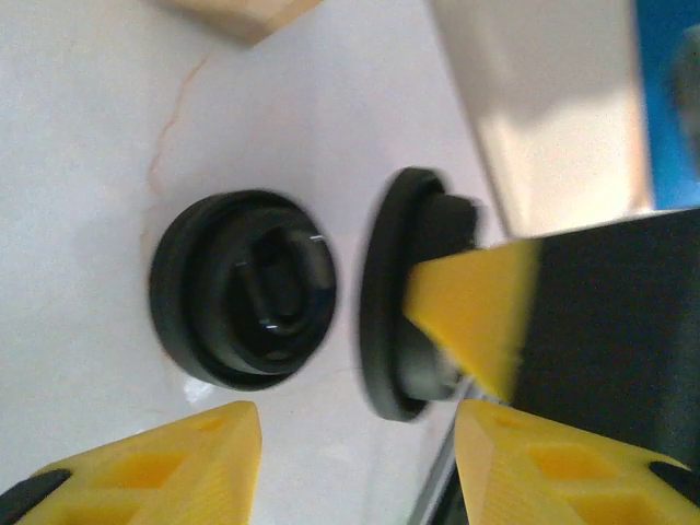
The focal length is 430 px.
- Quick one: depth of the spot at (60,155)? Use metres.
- 0.149 m
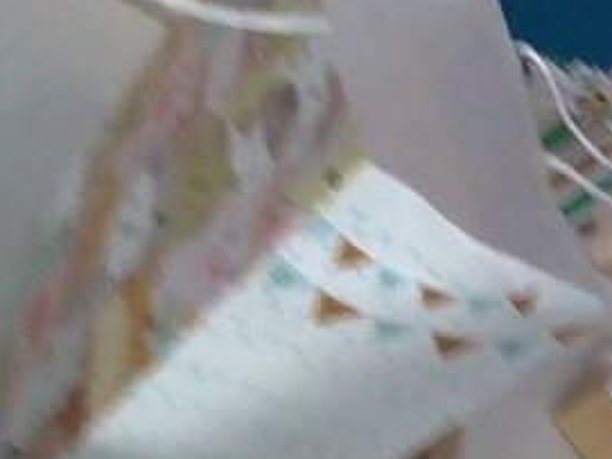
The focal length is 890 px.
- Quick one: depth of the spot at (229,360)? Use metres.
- 0.300 m
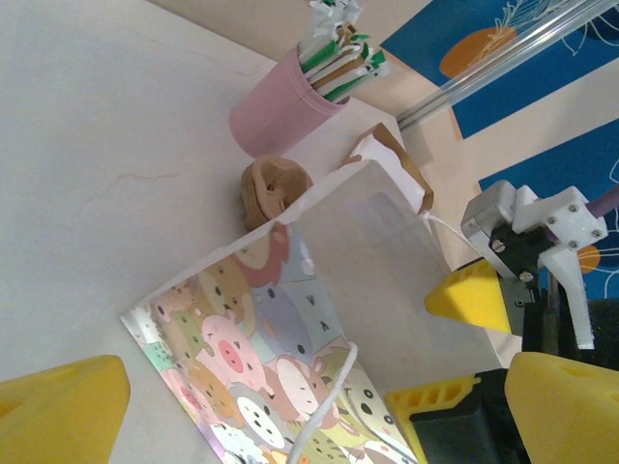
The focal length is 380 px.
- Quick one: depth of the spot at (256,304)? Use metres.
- 0.230 m
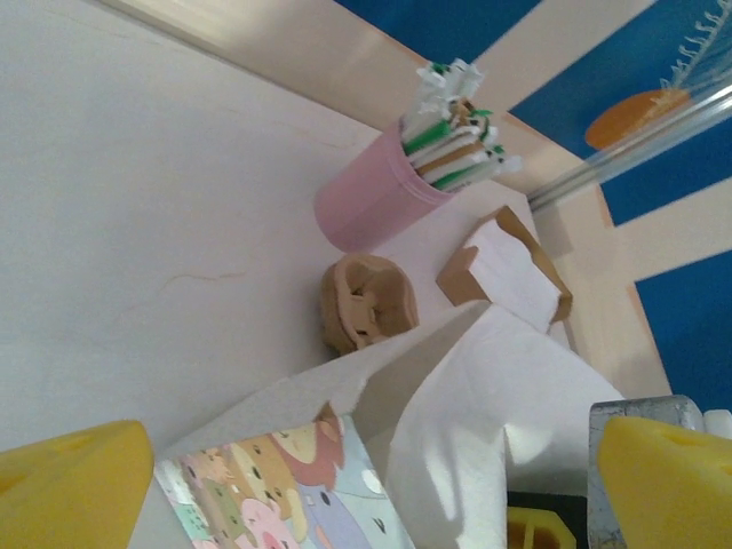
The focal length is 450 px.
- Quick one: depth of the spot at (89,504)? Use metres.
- 0.076 m
